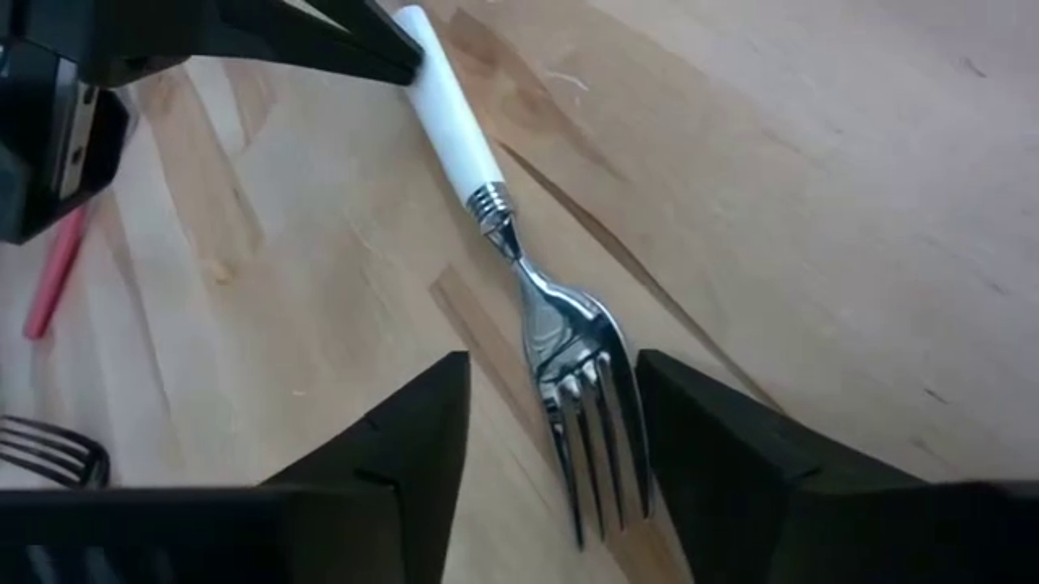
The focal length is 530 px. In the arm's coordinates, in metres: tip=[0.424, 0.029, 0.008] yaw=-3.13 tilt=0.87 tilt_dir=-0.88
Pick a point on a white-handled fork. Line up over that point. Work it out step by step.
White-handled fork: pixel (486, 185)
Spot straight below the gripper: (588, 381)
Error right in the picture ≈ -0.025 m
Error up in the picture ≈ 0.052 m
Picture right, in the arm's axes = (cos(yaw), sin(yaw)) = (cos(-3.13), sin(-3.13)) = (-1.000, -0.012)
Picture up, in the arm's axes = (-sin(yaw), cos(yaw)) = (0.012, -1.000)
Move = error right × picture right + error up × picture up = -0.025 × (-1.000, -0.012) + 0.052 × (0.012, -1.000) = (0.026, -0.052) m
New position = tip + move = (0.424, 0.029) + (0.026, -0.052) = (0.450, -0.023) m
Length of the move = √(0.026² + (-0.052)²) = 0.058 m
Already lined up (within 0.02 m)? 0.058 ≥ 0.02, so no
